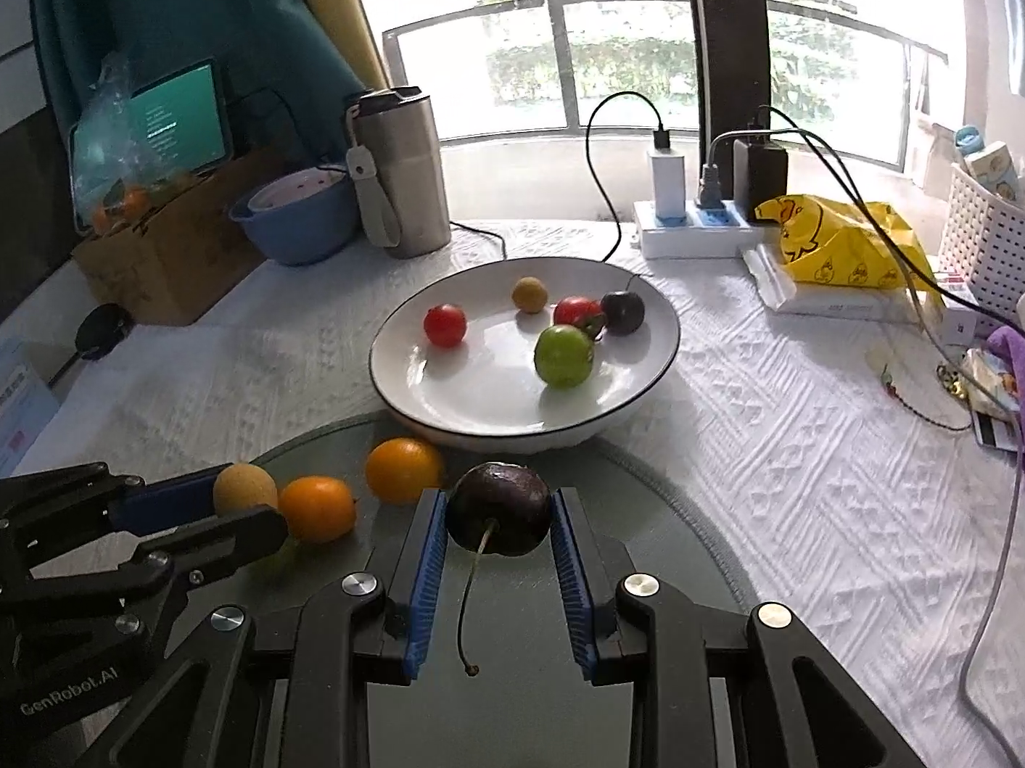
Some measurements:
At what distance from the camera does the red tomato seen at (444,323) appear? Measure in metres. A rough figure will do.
0.28 m
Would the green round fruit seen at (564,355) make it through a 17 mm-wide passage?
no
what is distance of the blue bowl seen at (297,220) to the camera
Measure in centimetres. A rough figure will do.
40 cm
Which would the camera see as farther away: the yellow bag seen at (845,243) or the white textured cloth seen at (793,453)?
the yellow bag
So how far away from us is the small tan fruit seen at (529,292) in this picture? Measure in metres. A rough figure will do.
0.29 m
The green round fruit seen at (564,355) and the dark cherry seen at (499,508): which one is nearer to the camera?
the dark cherry
